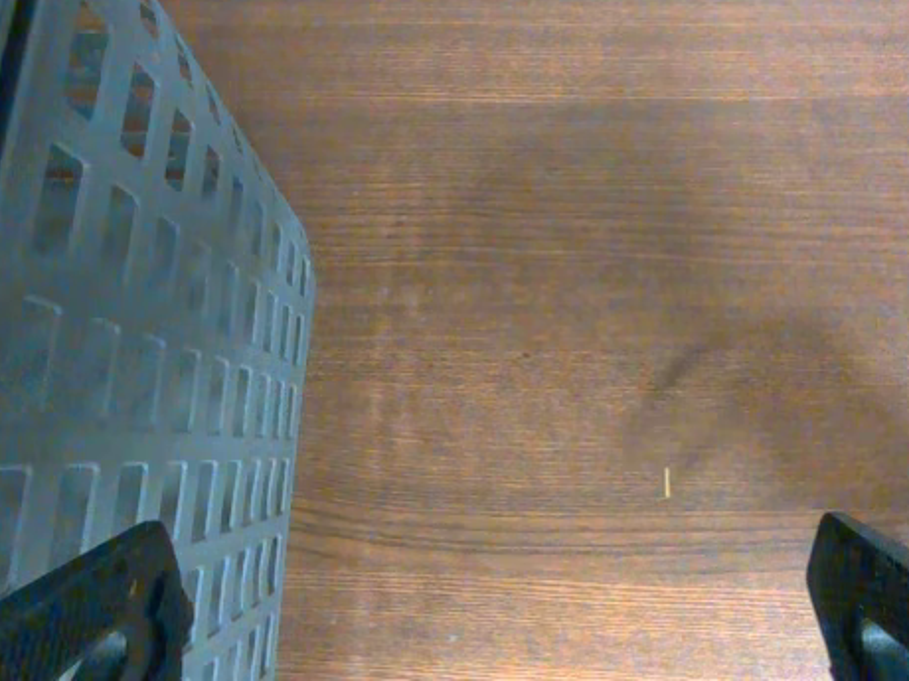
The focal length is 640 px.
Moving forward 100 mm along where it's aimed, does the hand stay short of the grey plastic lattice basket at x=125, y=405? Return a boolean. False
How far apart sideways are the gripper tips and the grey plastic lattice basket at x=125, y=405, and in what direction? Left by 101 mm.
